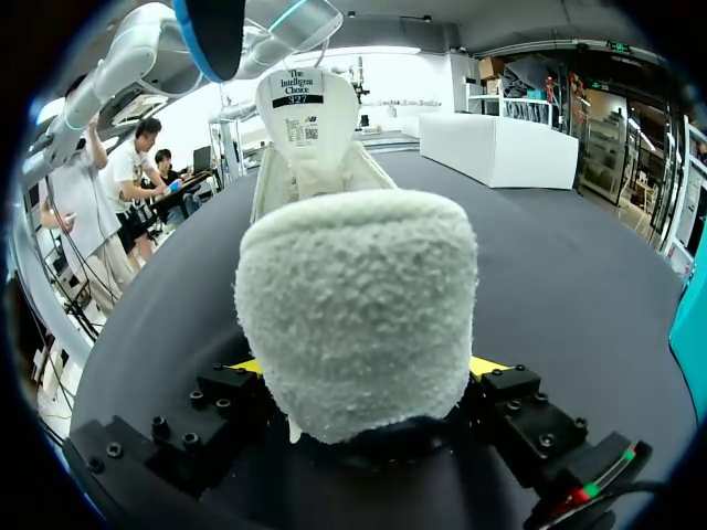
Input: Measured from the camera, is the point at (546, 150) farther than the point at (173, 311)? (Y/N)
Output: Y
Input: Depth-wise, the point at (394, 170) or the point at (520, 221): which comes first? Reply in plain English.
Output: Pretty sure it's the point at (520, 221).
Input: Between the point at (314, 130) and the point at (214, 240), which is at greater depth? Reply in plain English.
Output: That would be the point at (214, 240).
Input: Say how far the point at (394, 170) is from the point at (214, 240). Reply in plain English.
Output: About 40.7 cm, straight-line.
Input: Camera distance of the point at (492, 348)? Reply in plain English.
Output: The point at (492, 348) sits about 13.1 cm away.
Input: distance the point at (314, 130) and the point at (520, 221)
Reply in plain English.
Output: Close to 28.4 cm.
